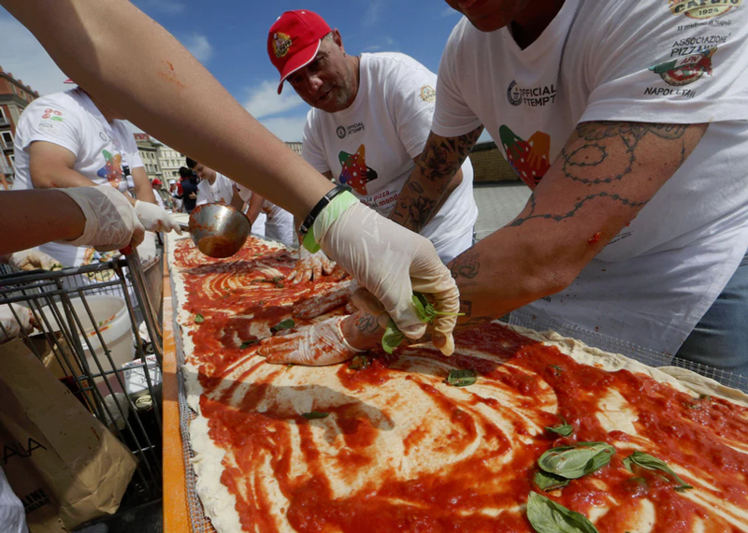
What distance separates the metal ladle from the camera? (Unit: centimetres)
109.0 centimetres

Does the metal ladle fit in 7 centimetres of space side to side? (Y/N)
N

Say the depth of the red baseball cap at pixel 294,41. (Unit: centimetres)
101.6 centimetres

How far into the scene is the man wearing red baseball cap at pixel 366,125, counting from the camera? (Unit: centimetres)
113.2 centimetres

